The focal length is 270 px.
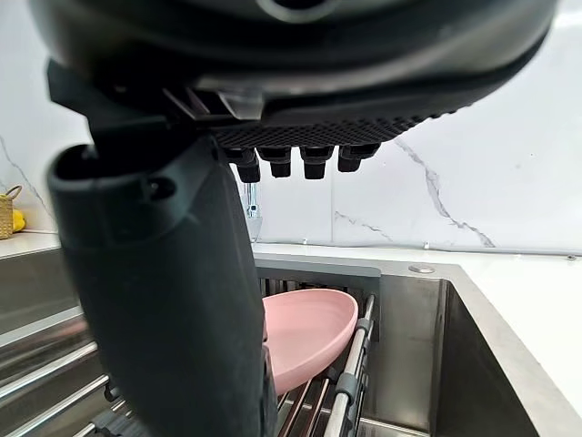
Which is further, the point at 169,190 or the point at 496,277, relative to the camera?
the point at 496,277

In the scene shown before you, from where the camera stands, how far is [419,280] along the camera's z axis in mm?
318

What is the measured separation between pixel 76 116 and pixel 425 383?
901 millimetres

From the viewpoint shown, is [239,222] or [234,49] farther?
[239,222]

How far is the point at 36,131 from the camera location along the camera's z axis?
73.4cm

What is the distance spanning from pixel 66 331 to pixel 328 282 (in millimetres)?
268

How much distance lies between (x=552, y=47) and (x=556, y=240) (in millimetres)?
274

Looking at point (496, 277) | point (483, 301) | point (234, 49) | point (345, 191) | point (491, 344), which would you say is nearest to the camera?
point (234, 49)

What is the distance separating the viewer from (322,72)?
0.048m

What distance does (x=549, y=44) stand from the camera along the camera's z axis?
1.239ft

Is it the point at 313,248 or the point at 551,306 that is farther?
the point at 313,248

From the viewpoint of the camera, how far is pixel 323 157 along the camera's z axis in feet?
0.405

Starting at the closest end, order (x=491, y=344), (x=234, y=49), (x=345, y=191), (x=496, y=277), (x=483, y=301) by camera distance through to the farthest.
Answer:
1. (x=234, y=49)
2. (x=491, y=344)
3. (x=483, y=301)
4. (x=496, y=277)
5. (x=345, y=191)

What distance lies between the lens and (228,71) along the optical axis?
1.87 inches

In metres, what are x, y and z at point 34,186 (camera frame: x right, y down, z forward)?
(-0.737, -0.099, 0.762)

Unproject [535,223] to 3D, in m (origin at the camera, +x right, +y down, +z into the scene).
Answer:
(0.351, 0.003, 0.404)

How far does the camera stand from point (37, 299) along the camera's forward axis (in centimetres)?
54.9

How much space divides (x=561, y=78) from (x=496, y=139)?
4.45 inches

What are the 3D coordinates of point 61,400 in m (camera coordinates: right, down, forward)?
(-0.171, 0.130, 0.195)

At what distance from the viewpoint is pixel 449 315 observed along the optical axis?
29.8cm

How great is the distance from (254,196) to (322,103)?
0.498m

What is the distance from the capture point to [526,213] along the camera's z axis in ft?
1.334

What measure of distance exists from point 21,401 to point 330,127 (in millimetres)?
259
